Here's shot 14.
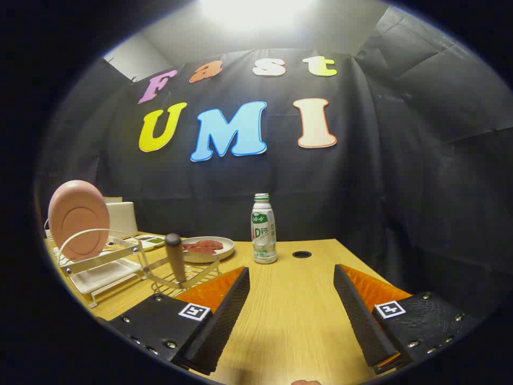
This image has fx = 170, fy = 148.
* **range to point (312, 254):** 40 centimeters
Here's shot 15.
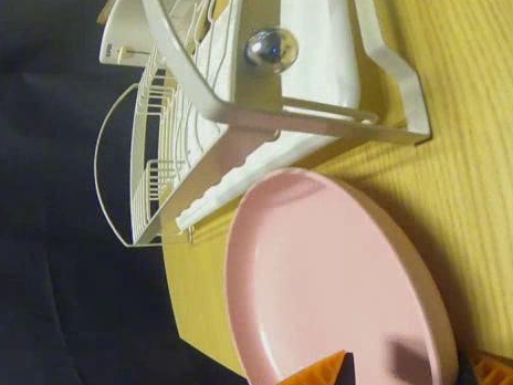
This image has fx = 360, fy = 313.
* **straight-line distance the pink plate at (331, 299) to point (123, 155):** 98 centimeters
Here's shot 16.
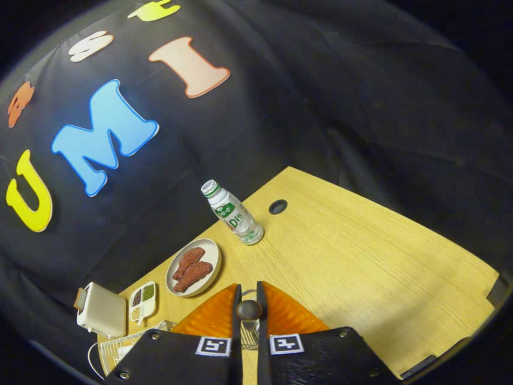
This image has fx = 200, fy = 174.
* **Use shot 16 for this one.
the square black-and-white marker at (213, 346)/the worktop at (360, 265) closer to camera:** the square black-and-white marker
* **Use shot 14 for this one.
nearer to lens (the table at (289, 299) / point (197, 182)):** the table at (289, 299)
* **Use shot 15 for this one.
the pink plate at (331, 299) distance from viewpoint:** 19 centimeters
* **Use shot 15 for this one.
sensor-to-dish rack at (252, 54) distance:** 11 centimeters
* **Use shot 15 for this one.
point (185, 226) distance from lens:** 46 centimeters
